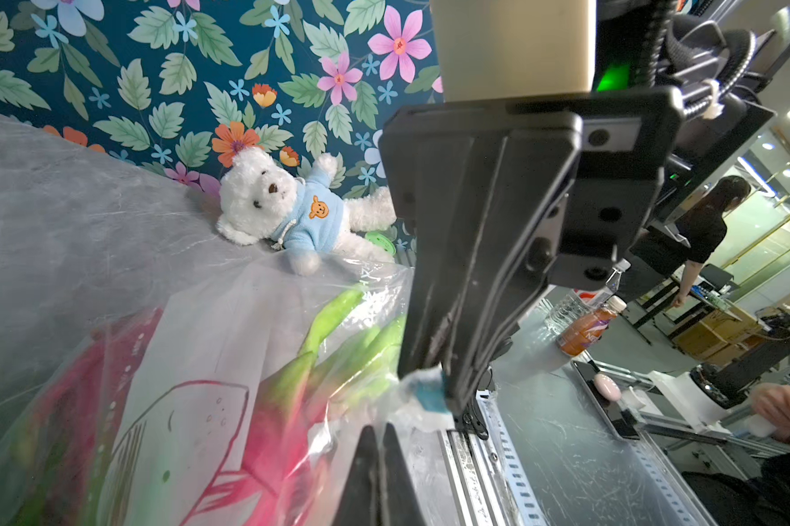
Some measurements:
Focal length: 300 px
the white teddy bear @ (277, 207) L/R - left
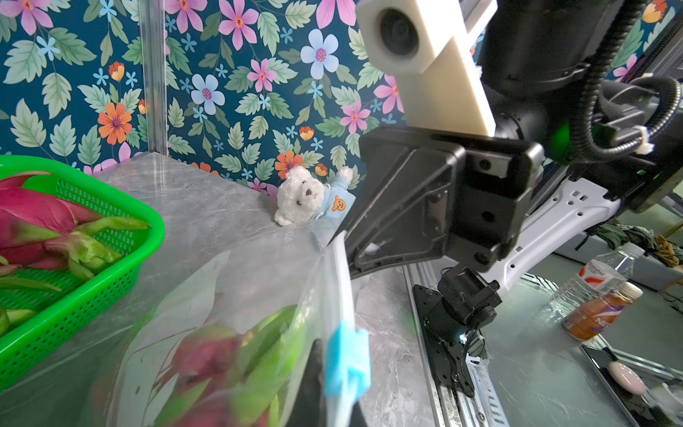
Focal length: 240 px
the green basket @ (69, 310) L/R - left
